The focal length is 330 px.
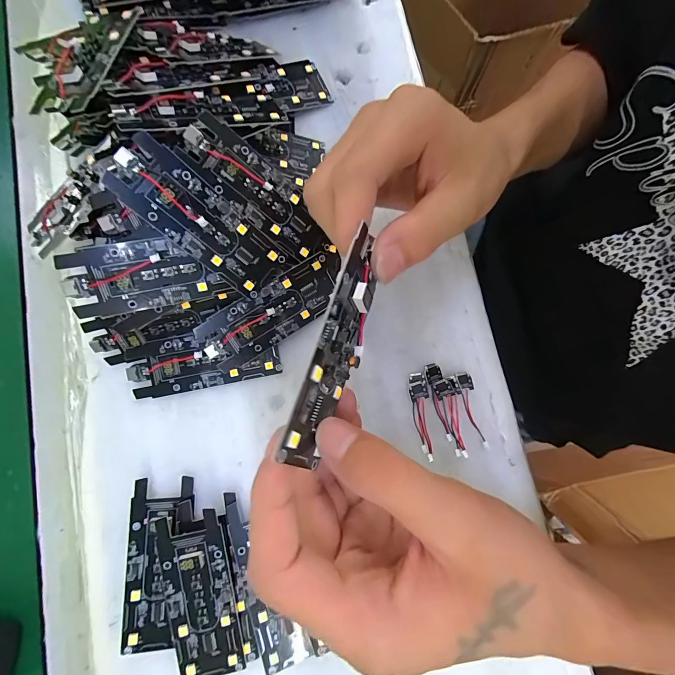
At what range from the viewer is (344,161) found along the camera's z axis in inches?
5.62

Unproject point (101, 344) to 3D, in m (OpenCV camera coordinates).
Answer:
(-0.156, 0.005, 0.221)

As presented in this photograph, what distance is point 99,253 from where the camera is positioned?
0.597 ft

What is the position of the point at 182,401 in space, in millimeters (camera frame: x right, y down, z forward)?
(-105, 43, 226)

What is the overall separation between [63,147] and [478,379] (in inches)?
13.22

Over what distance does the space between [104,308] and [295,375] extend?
0.120 metres

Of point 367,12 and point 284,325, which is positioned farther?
point 367,12

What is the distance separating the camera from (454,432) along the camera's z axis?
0.226 meters

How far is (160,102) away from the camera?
0.195 meters

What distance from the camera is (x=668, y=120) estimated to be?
0.678 feet

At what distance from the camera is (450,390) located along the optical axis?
0.225 m

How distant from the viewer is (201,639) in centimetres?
19.7

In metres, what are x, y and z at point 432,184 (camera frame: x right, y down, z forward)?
(0.046, -0.075, 0.163)

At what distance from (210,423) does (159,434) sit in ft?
0.107

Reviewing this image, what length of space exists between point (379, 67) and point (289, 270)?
19.5 centimetres

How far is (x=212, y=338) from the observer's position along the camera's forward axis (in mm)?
216

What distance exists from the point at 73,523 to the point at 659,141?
45.7cm

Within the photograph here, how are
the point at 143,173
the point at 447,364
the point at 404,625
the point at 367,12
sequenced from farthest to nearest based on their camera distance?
the point at 367,12 → the point at 447,364 → the point at 143,173 → the point at 404,625

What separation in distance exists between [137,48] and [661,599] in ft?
1.407

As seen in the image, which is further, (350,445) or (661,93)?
(661,93)

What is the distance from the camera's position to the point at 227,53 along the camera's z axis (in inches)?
9.53

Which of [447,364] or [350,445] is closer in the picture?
[350,445]

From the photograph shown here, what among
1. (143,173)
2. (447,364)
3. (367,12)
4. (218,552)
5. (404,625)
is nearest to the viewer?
(404,625)
